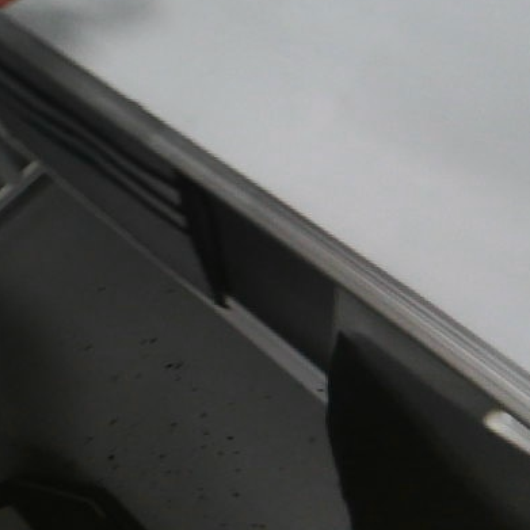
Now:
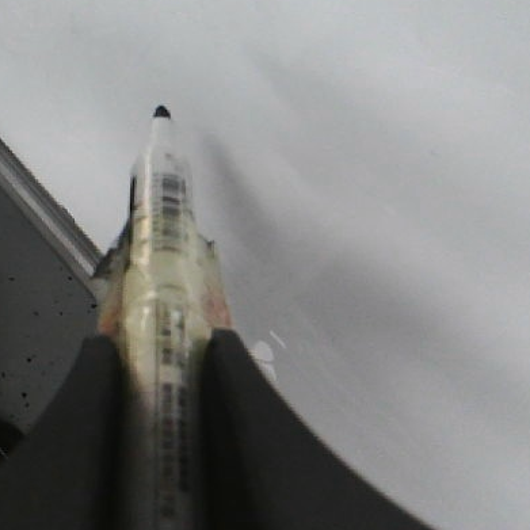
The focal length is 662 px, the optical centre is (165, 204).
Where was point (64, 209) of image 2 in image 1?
[142, 97]
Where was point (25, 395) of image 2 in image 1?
[112, 457]
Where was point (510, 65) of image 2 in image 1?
out of view
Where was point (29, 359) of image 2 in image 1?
[112, 422]
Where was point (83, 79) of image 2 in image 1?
out of view
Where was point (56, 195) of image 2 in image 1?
[135, 89]
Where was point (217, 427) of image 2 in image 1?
on the gripper
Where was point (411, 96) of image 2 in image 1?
out of view
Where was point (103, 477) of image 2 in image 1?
on the gripper
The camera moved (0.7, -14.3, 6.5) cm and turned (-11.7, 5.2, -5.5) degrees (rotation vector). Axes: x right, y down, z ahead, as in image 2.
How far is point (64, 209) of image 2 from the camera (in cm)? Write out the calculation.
In image 1: (142, 97)
Lens distortion: small
With the camera's turn undone = (142, 97) rotated by (11.7, -5.2, 5.5) degrees = (96, -55)
Shift in y = -55 - 209 = -264 px
Pixels from centre = -55 - 204 = -259 px
Depth = (focal length * move down - pixels from centre * move ahead) / shift = (662 * (-14.3) - (-259) * 6.5) / (-264) = (-9466.6 - (-1683.5)) / (-264) = -7783.1 / (-264) = 29.5 cm
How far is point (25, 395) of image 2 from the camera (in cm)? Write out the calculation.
In image 1: (112, 457)
Lens distortion: small
With the camera's turn undone = (112, 457) rotated by (11.7, -5.2, 5.5) degrees = (38, 305)
Shift in y = 305 - 395 = -90 px
Pixels from centre = 305 - 204 = 101 px
Depth = (focal length * move down - pixels from centre * move ahead) / shift = (662 * (-14.3) - 101 * 6.5) / (-90) = (-9466.6 - 656.5) / (-90) = -10123.1 / (-90) = 112.5 cm
